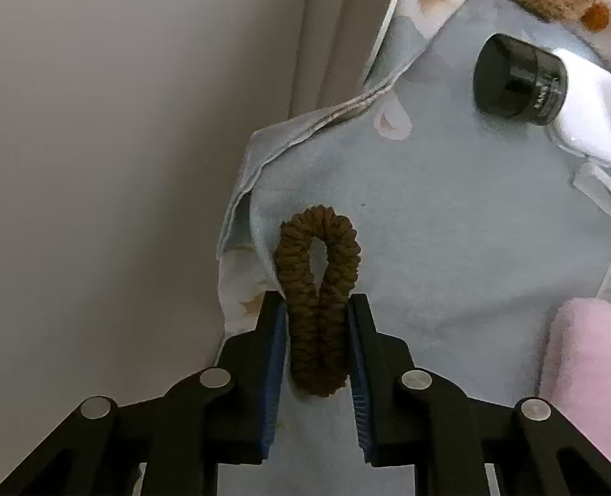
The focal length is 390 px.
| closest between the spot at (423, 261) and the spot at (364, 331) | The spot at (364, 331). |
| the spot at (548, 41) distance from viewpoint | 0.187 m. |
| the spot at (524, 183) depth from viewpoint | 0.170 m. |
